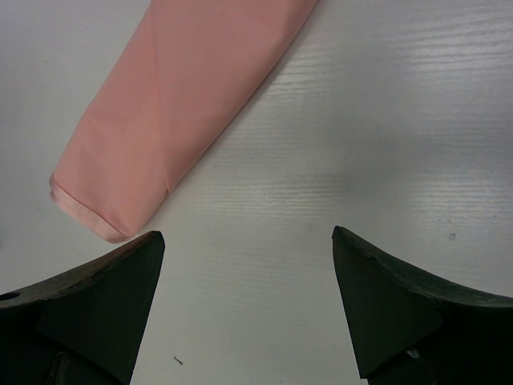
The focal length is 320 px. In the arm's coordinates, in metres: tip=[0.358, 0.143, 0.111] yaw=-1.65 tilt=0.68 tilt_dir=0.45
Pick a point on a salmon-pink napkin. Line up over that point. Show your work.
Salmon-pink napkin: at (196, 56)
Where the gripper would land: (295, 189)
Error right in the image: about -0.051 m
Error up in the image: about 0.085 m
Image right, in the arm's axes = (cos(yaw), sin(yaw)) = (cos(-1.65), sin(-1.65)) = (-0.079, -0.997)
Image up, in the arm's axes = (-sin(yaw), cos(yaw)) = (0.997, -0.079)
Move = error right * image right + error up * image up = -0.051 * (-0.079, -0.997) + 0.085 * (0.997, -0.079) = (0.089, 0.044) m
New position = tip + move = (0.358, 0.143) + (0.089, 0.044) = (0.447, 0.187) m
Distance to move = sqrt(0.089^2 + 0.044^2) = 0.099 m
Lined up already (within 0.02 m)? 0.099 >= 0.02, so no
